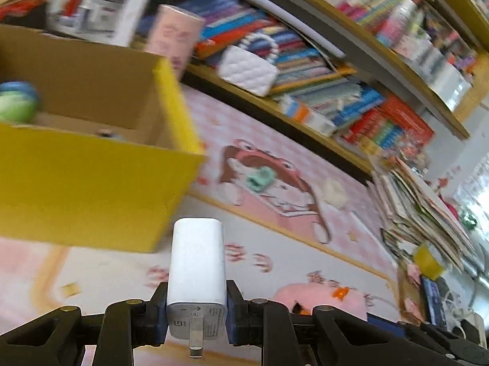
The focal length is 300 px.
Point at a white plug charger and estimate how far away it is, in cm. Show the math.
Position in the image: (197, 264)
Edges: (168, 287), (225, 287)
Apparent span = 225 − 168 = 57 px
True span ≈ 2.4 cm
Depth = focal length × true span / apparent span = 300 × 2.4 / 57 = 12.6 cm
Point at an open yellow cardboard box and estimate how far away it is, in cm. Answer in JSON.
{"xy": [37, 176], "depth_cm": 18.8}
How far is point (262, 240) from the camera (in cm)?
38.5
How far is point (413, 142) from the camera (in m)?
0.704
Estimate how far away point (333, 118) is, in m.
0.744
